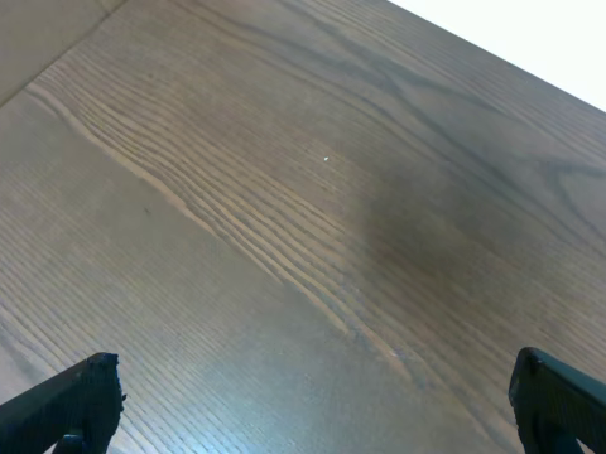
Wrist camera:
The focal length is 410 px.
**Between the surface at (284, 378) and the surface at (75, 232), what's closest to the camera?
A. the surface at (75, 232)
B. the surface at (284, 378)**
B.

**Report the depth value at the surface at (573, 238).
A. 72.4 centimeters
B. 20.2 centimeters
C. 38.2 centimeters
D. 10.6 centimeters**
C.

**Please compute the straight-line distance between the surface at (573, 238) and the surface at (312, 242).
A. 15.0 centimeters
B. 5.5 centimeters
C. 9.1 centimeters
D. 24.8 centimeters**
D.

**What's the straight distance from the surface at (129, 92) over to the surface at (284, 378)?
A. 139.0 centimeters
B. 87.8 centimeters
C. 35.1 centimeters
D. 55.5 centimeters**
C.

